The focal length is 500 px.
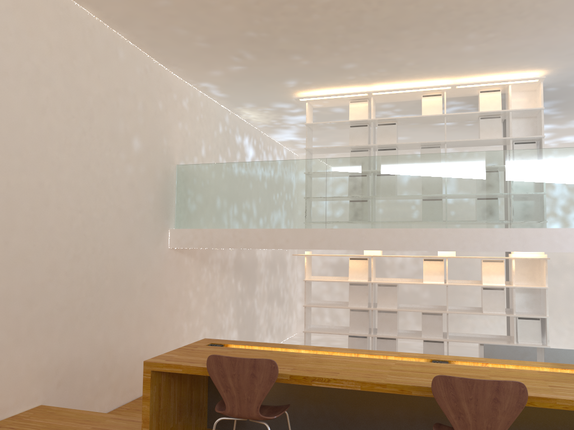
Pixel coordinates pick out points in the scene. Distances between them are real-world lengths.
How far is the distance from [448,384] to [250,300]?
620cm

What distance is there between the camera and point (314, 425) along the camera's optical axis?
10.5 ft

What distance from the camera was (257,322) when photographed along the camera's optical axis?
334 inches

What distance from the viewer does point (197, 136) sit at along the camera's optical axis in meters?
6.44

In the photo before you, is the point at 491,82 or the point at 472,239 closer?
the point at 472,239

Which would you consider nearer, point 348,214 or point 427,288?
point 348,214

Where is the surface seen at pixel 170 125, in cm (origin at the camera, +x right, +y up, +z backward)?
(-137, 104, -581)

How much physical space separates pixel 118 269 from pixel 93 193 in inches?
32.0

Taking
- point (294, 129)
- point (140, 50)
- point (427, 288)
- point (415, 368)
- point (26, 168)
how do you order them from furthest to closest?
point (427, 288) → point (294, 129) → point (140, 50) → point (26, 168) → point (415, 368)

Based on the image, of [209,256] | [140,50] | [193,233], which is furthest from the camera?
[209,256]

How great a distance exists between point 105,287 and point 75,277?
1.38ft

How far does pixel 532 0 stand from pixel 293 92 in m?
3.08

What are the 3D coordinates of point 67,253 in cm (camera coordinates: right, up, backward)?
(-185, -32, -420)

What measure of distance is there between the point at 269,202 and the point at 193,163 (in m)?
1.38

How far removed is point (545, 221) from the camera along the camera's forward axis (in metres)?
4.70

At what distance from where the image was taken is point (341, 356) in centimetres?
295

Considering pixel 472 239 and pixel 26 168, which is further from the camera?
pixel 472 239

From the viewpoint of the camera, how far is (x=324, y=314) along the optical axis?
10.6 meters

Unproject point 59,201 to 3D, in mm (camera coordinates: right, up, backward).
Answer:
(-1882, 109, -4116)

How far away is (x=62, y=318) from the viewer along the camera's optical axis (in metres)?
4.13

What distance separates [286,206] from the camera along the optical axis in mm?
5476

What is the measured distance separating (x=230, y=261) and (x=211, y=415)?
4053 mm

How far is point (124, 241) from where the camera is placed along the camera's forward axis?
495 centimetres
